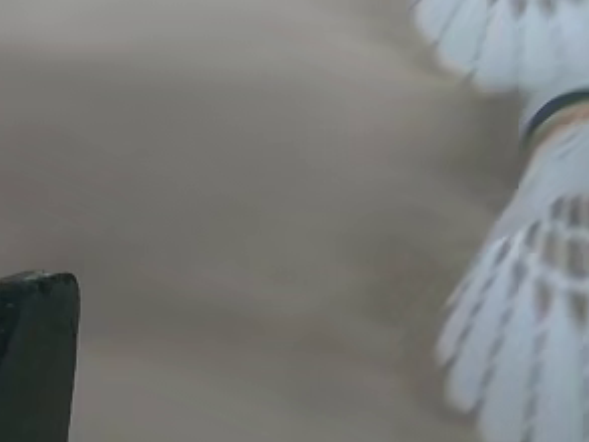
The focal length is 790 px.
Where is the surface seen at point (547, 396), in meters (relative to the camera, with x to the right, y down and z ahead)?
(0.044, 0.031, 0.139)

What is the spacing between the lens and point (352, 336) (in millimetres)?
151

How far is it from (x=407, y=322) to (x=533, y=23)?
0.096 metres

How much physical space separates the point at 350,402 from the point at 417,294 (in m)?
0.027

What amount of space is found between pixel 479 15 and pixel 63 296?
0.151 m

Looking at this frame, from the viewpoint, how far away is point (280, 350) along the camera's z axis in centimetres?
14.9

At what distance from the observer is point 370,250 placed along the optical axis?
0.164 m

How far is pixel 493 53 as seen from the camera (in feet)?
0.653

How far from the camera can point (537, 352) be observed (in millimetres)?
146

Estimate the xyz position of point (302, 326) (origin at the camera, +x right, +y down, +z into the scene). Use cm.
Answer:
(0.1, 2.0, 15.2)

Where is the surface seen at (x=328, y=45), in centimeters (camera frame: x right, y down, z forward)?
(0.9, -4.6, 20.7)

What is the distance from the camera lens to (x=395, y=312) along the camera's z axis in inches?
6.05

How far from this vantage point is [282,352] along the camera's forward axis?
0.488ft

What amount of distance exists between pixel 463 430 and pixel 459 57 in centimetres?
10.1

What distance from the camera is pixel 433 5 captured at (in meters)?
0.210

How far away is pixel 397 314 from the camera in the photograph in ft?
0.503
